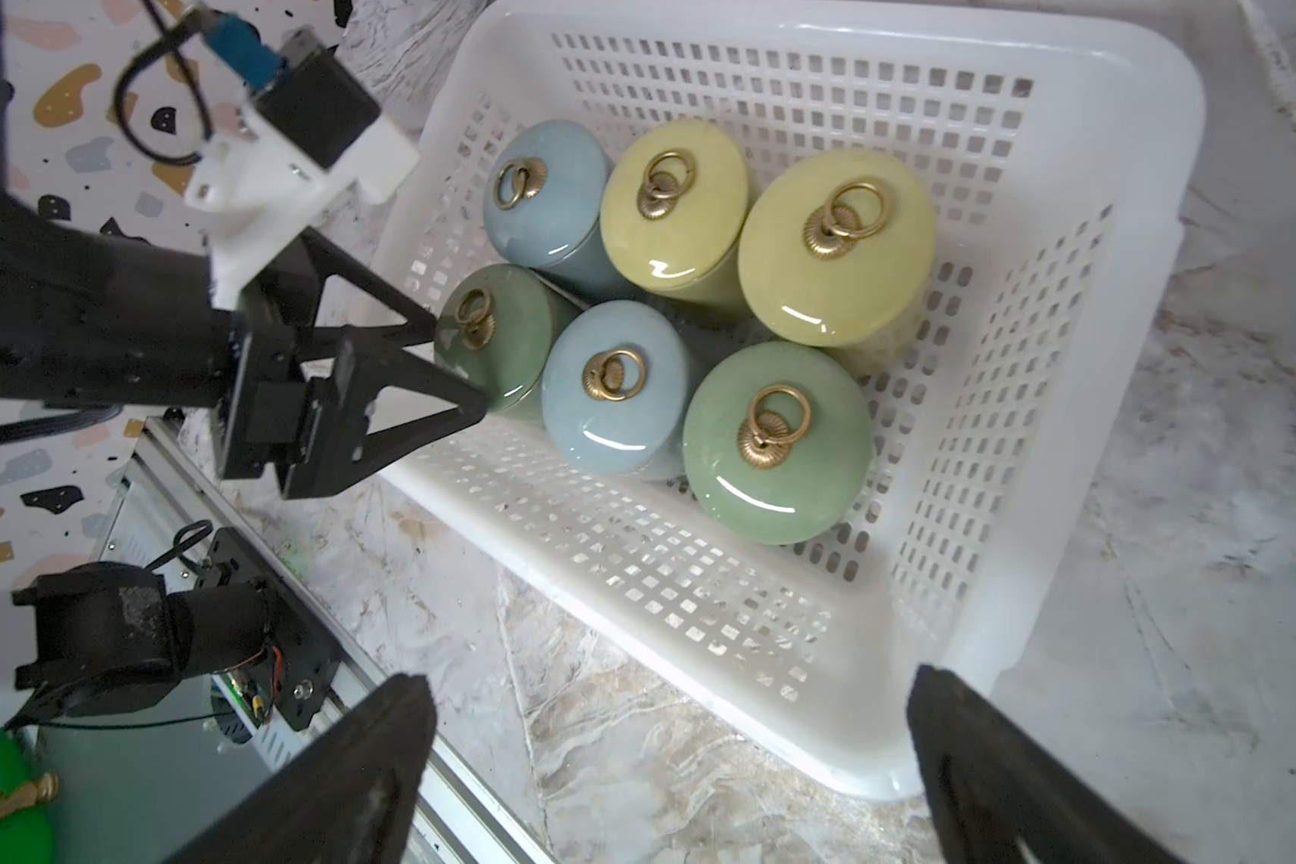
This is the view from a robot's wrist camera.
Measured from the camera, the basket is 7.8 inches away.
Comparing the pale blue canister at x=621, y=374 with the yellow canister at x=838, y=242, the nearer to the camera is the yellow canister.
Width-wise, the yellow canister at x=838, y=242 comes in at 3.1 inches.
